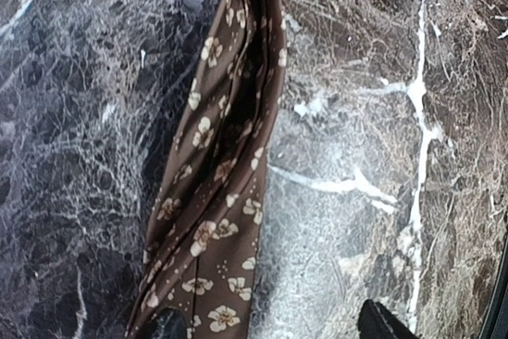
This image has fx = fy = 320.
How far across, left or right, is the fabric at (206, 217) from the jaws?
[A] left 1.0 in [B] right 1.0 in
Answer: [A] left 1.0 in
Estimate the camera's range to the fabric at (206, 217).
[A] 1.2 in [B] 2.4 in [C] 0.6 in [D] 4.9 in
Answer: [D] 4.9 in
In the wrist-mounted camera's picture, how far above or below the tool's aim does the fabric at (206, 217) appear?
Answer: Up 0.5 in.
